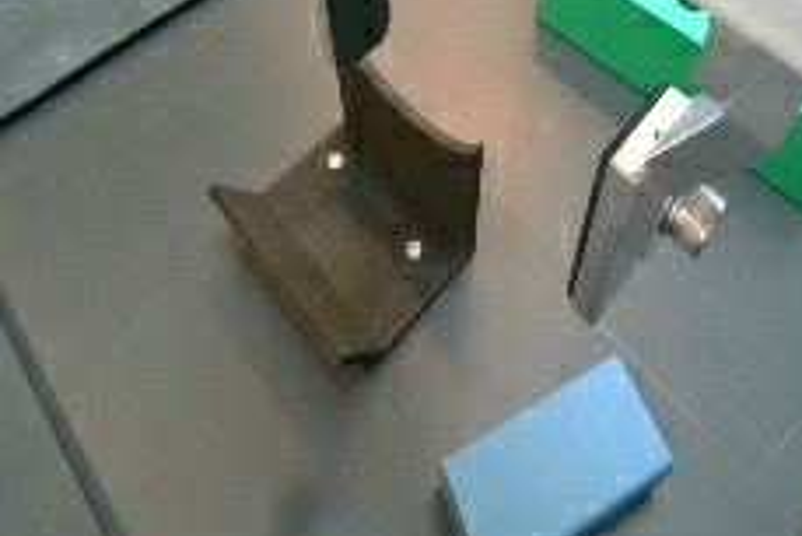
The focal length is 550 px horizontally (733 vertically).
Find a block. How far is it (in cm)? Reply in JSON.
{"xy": [523, 492], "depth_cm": 25.1}
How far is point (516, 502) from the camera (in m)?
0.248
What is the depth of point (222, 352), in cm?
31.4
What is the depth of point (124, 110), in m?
0.397
